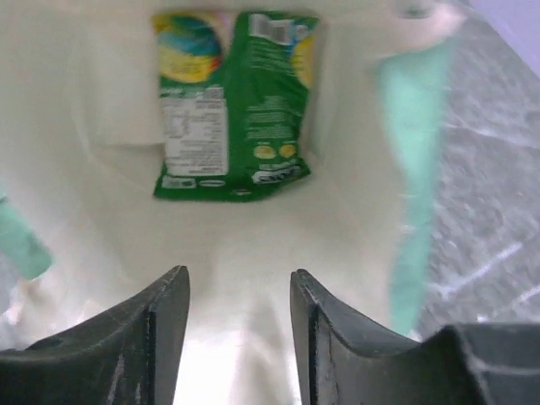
### What depth does the camera see the green packet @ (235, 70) at? Measure in cm. Digits only.
30.3

### Give the along-axis distance from the fingertip plane to the bag @ (74, 169). Measure in cm. Digits only.
17.2

### Looking at this frame, should the TCP go left to align with the bag @ (74, 169)?
Yep.

### Should the end effector go left or right so it's aligned with the green packet?
left

